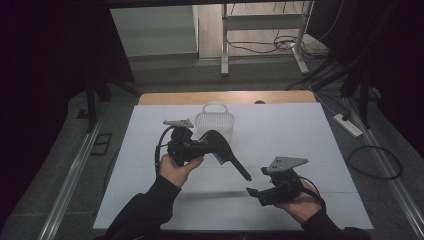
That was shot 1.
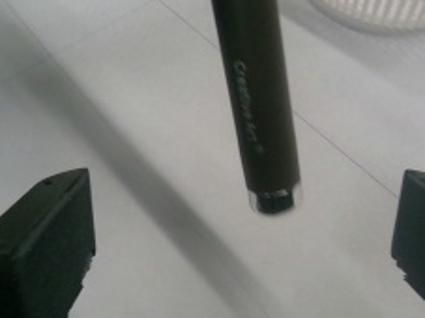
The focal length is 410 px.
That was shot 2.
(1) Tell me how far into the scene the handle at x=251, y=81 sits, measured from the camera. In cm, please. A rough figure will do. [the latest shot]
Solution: 12
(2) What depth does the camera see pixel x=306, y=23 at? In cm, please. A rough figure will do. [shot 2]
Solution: 29
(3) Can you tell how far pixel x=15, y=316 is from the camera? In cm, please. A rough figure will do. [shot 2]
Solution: 7
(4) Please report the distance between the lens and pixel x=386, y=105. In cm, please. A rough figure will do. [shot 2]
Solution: 25
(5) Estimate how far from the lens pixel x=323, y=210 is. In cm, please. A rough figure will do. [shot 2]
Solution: 21
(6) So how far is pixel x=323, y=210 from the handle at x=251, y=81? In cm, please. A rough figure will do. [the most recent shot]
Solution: 12
